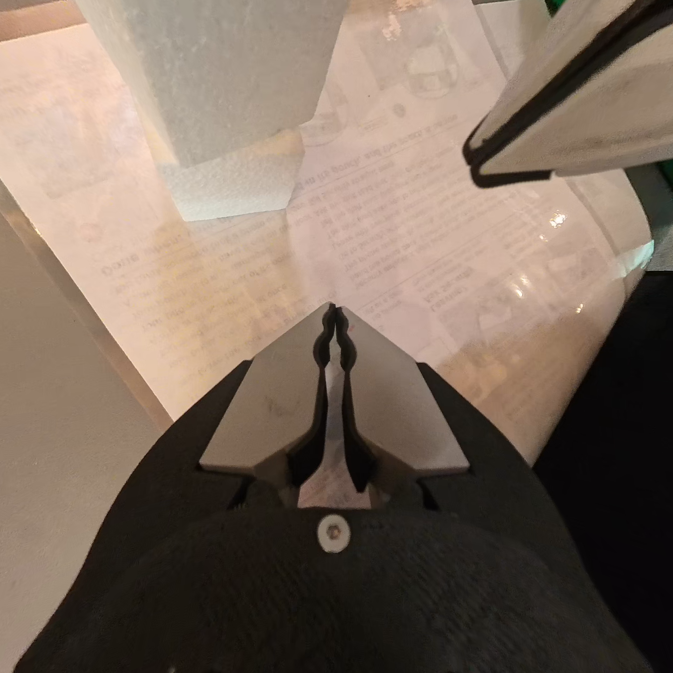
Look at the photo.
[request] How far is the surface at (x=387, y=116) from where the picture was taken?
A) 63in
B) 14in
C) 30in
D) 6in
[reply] D)
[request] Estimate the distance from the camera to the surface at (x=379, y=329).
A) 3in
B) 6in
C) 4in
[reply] B)
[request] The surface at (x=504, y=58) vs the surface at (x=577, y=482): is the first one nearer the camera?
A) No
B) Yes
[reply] A)
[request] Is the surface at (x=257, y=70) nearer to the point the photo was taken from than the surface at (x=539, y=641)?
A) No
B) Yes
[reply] A)
